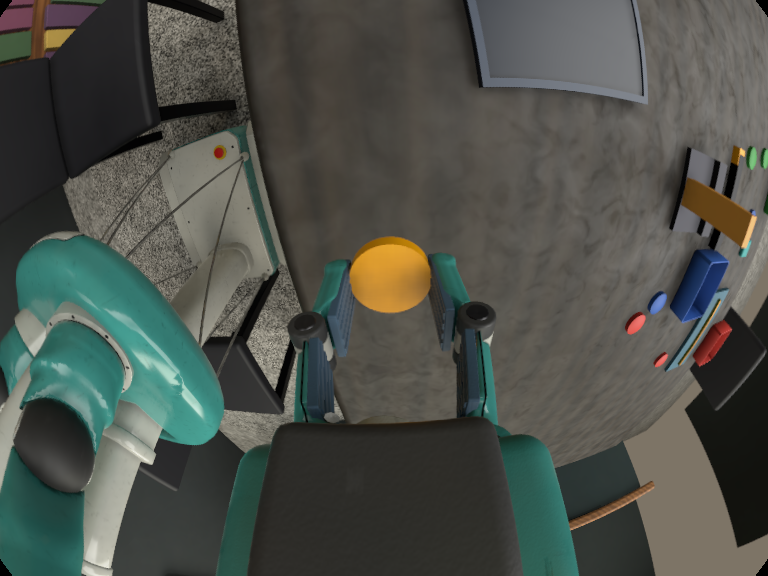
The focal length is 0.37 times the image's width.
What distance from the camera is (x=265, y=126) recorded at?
203 mm

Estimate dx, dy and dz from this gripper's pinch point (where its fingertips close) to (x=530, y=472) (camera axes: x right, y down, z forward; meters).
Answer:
(0.025, 0.034, -0.095)

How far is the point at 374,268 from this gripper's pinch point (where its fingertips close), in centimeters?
1.4

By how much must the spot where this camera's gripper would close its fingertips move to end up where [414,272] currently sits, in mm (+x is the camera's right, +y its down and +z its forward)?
(11, -9, -3)

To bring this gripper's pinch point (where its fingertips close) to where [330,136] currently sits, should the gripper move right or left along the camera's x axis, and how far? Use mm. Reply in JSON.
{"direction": "left", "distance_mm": 49}

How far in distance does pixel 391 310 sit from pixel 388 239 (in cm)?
3.9

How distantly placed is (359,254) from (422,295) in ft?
0.12

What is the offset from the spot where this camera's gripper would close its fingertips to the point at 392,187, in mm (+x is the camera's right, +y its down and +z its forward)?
(4, -91, 105)

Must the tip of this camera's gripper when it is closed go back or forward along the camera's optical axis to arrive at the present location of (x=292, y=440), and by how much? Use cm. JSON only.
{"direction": "back", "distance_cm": 10.4}

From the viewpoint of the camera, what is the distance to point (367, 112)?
0.20 meters

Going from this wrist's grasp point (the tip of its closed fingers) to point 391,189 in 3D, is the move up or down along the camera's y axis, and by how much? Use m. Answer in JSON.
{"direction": "up", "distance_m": 0.090}

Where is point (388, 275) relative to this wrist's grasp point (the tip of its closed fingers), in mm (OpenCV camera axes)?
(-1, -8, -1)

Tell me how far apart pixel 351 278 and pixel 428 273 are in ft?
0.12

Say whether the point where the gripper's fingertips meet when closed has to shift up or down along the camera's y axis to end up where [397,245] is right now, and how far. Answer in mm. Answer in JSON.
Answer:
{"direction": "up", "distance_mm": 21}

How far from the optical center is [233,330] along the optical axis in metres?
1.42

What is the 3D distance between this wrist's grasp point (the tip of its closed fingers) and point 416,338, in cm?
22.8

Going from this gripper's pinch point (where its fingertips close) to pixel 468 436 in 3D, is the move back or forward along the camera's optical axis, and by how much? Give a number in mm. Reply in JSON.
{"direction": "back", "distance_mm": 105}

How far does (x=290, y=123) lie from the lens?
204 millimetres

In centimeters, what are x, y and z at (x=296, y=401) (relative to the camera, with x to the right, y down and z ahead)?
(-2.9, 3.7, 8.5)

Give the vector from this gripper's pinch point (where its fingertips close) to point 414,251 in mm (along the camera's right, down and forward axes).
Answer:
(10, -19, -9)
